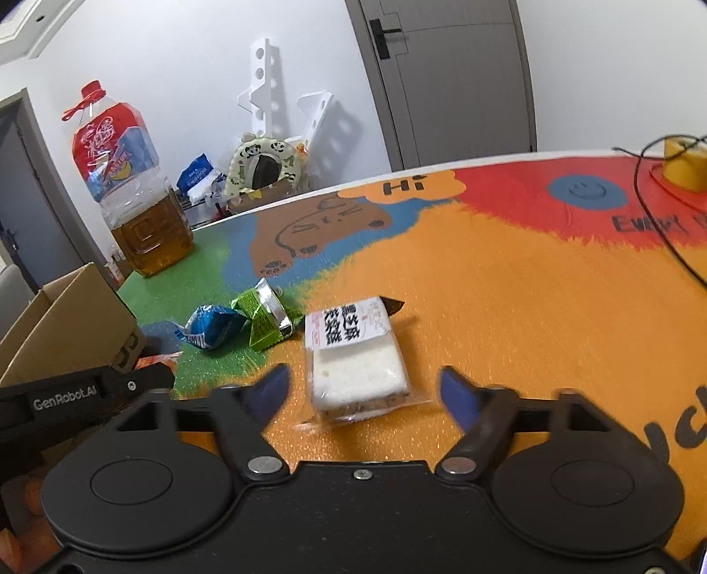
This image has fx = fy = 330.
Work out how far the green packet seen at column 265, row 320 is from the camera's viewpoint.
approx. 22.3 cm
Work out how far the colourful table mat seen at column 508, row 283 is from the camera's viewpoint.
approx. 21.6 cm
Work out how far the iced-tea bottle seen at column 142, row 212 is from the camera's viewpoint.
approx. 35.2 cm
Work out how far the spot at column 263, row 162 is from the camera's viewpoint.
approx. 144.2 cm
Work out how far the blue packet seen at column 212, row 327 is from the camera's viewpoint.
approx. 22.3 cm
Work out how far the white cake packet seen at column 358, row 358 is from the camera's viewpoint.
approx. 13.4 cm
